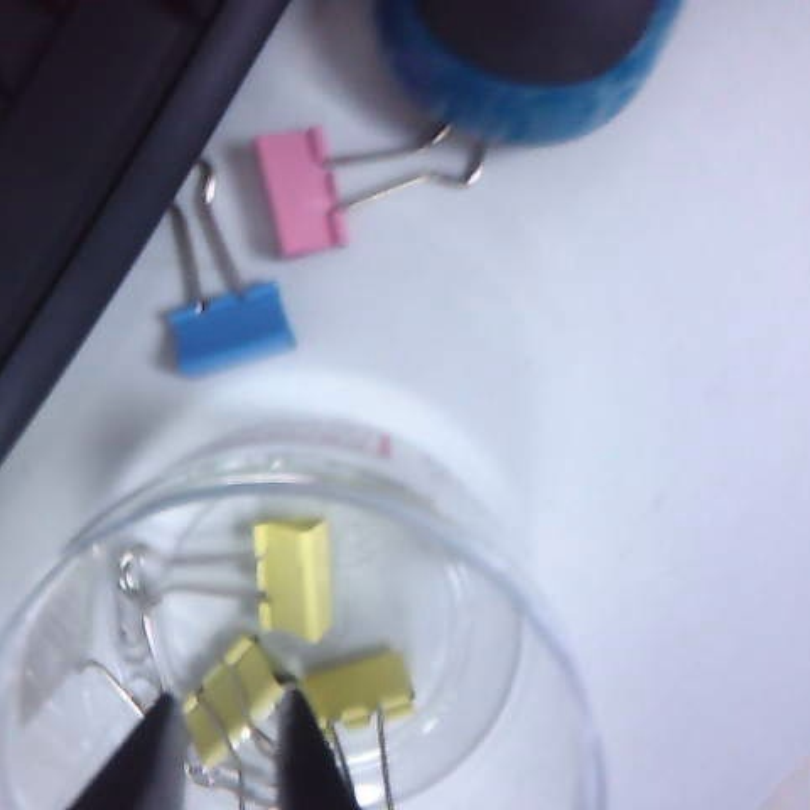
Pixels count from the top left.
- How far from the camera would you say the pink clip @ x=292, y=159 is, in inches? A rough figure will do.
- It's roughly 6 in from the lens.
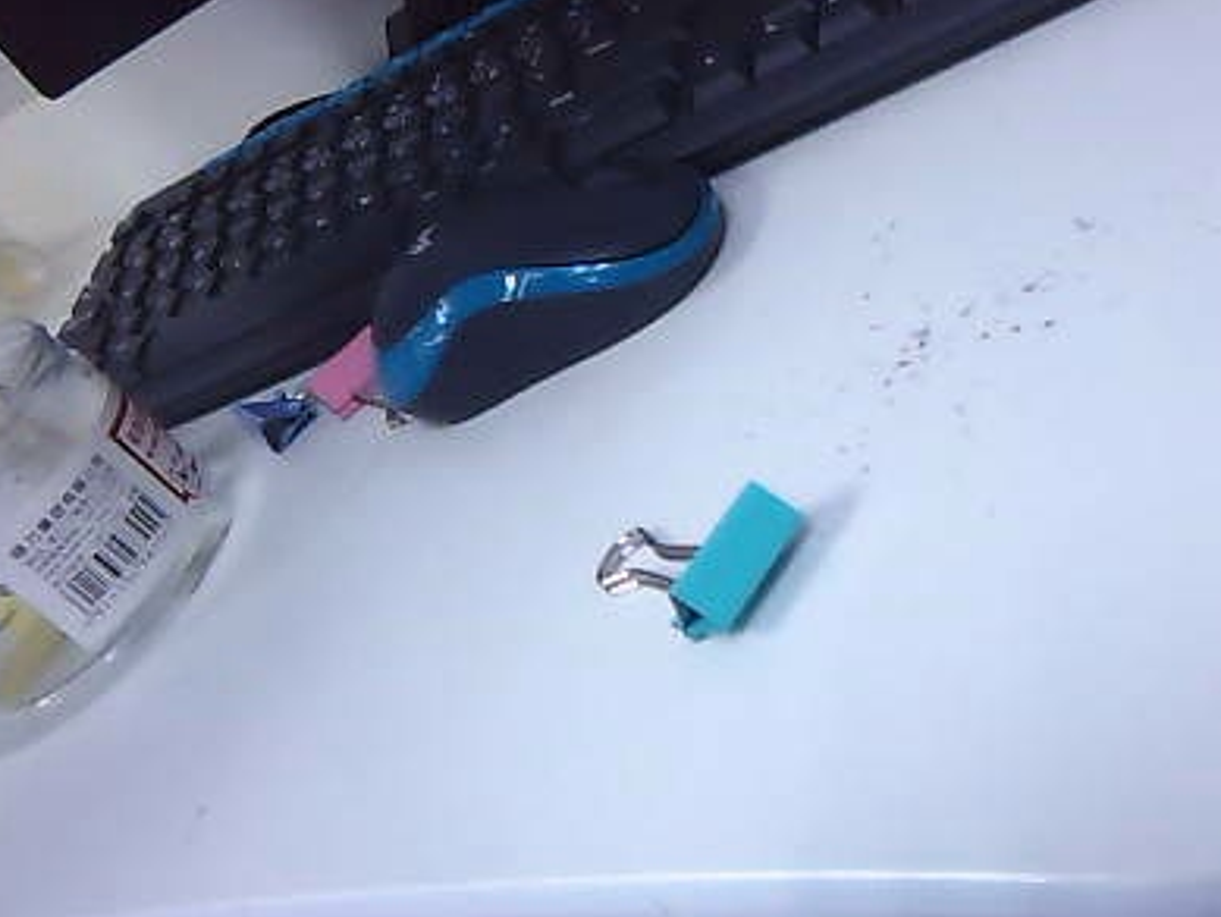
- How far from the camera would you say the teal clip is, in inches? A rough figure will do.
- It's roughly 10 in from the lens.
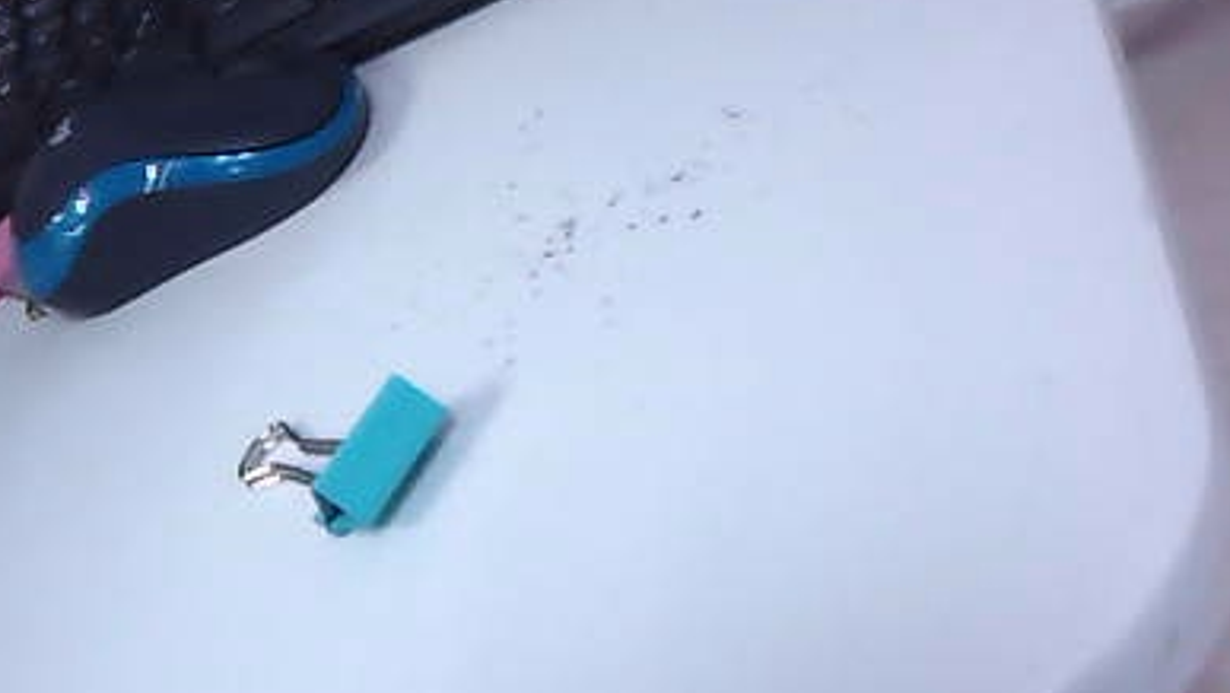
- How far from the camera would you say the blue mouse is, in inches? A rough figure will do.
- It's roughly 13 in from the lens.
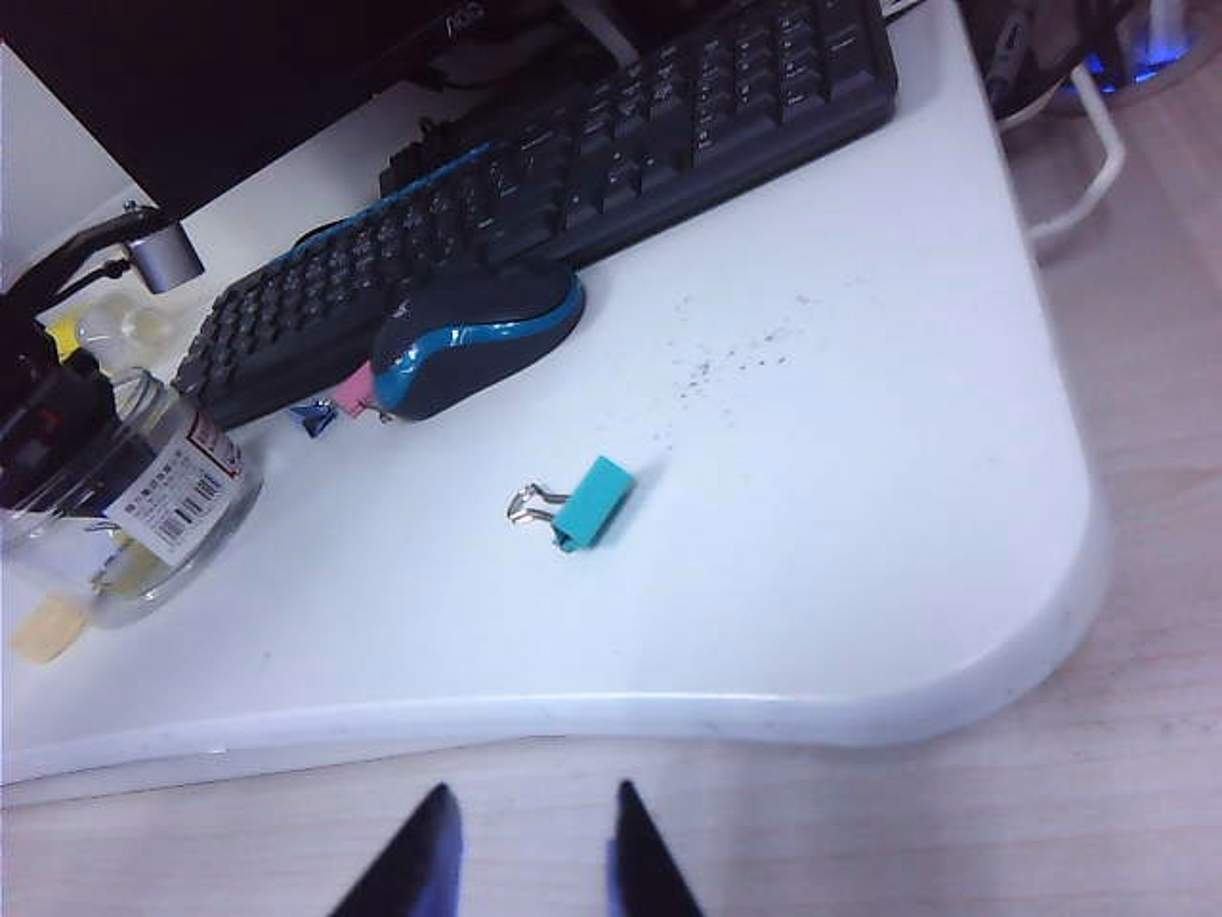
- How far from the camera would you say the blue mouse is, in inches? A rough figure will do.
- It's roughly 13 in from the lens.
